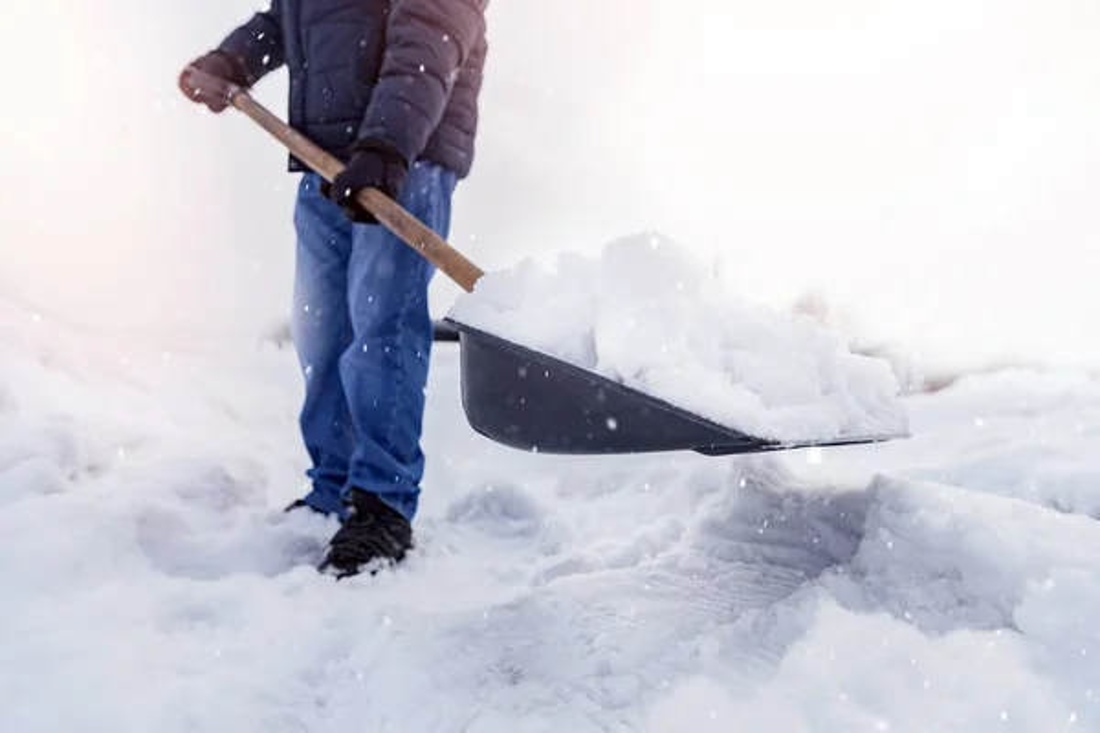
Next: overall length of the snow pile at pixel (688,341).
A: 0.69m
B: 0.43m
A
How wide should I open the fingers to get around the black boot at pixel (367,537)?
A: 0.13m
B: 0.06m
A
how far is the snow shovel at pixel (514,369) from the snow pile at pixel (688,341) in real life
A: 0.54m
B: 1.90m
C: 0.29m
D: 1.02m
C
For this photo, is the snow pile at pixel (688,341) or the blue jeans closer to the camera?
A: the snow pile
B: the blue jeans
A
